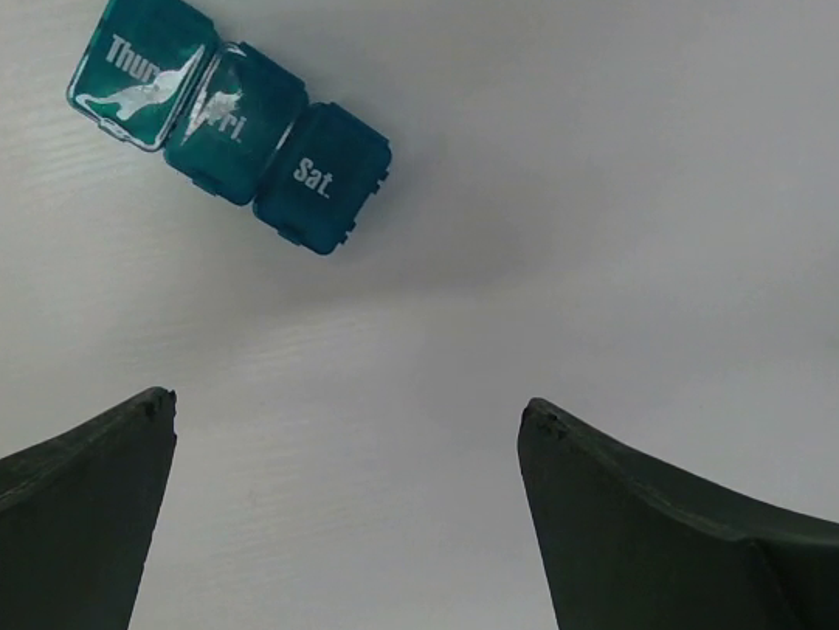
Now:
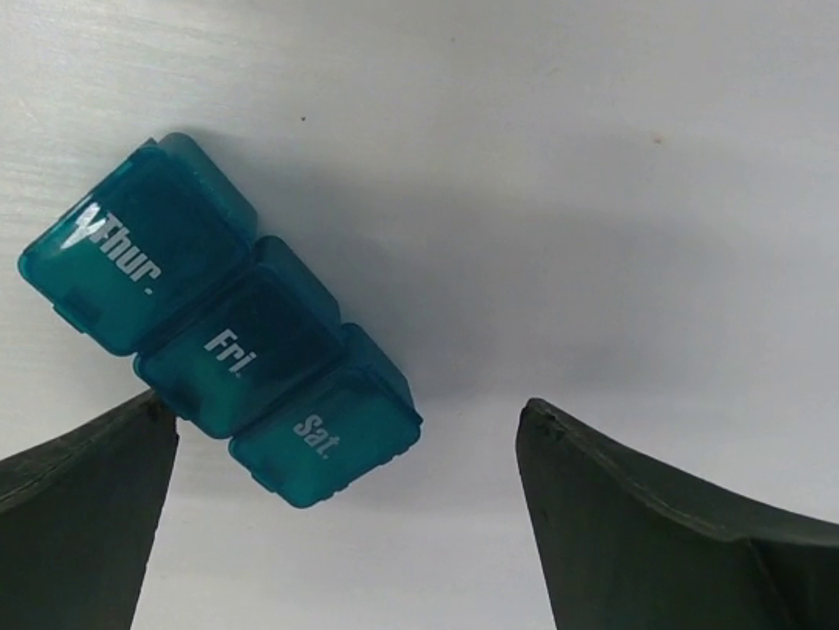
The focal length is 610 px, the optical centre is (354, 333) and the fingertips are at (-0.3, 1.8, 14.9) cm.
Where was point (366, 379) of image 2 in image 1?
[334, 114]
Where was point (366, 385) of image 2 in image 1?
[336, 119]
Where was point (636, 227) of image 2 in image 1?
out of view
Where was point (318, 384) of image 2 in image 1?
[299, 131]
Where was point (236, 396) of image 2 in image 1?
[245, 159]
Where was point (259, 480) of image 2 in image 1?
[285, 236]
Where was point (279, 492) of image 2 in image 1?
[304, 243]
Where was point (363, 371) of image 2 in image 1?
[329, 108]
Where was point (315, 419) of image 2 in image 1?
[307, 162]
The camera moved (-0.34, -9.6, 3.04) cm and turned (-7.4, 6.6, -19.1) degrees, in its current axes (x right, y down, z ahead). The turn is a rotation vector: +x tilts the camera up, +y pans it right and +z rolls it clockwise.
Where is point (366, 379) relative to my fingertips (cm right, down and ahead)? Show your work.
Match in image 1: (334, 114)
Lens distortion: small
With the camera's turn undone = (334, 114) rotated by (7.4, -6.6, 19.1) degrees = (352, 15)
Shift in y = 15 - 379 = -364 px
Pixels from centre = 15 - 333 = -318 px
Depth = (focal length * move down - pixels from centre * move ahead) / shift = (610 * (-9.6) - (-318) * 3.04) / (-364) = (-5856 - (-966.72)) / (-364) = -4889.28 / (-364) = 13.4 cm
Right of the camera = (x - centre x) * depth / focal length = (366 - 354) * 13.4 / 610 = 0.3 cm
Down from the camera = (y - centre y) * depth / focal length = (379 - 333) * 13.4 / 610 = 1.0 cm
Offset = (right, down, depth) - fingertips = (0.3, 1.0, 13.4) - (-0.3, 1.8, 14.9) = (0.6, -0.8, -1.5) cm
Would the fingertips close on that exact spot? maybe
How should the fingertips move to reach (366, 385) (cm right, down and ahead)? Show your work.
Match in image 1: (336, 119)
Lens distortion: small
With the camera's turn undone = (336, 119) rotated by (7.4, -6.6, 19.1) degrees = (353, 21)
Shift in y = 21 - 385 = -364 px
Pixels from centre = 21 - 333 = -312 px
Depth = (focal length * move down - pixels from centre * move ahead) / shift = (610 * (-9.6) - (-312) * 3.04) / (-364) = (-5856 - (-948.48)) / (-364) = -4907.52 / (-364) = 13.5 cm
Right of the camera = (x - centre x) * depth / focal length = (366 - 354) * 13.5 / 610 = 0.3 cm
Down from the camera = (y - centre y) * depth / focal length = (385 - 333) * 13.5 / 610 = 1.2 cm
Offset = (right, down, depth) - fingertips = (0.3, 1.2, 13.5) - (-0.3, 1.8, 14.9) = (0.6, -0.6, -1.4) cm
Would the fingertips close on that exact spot? maybe
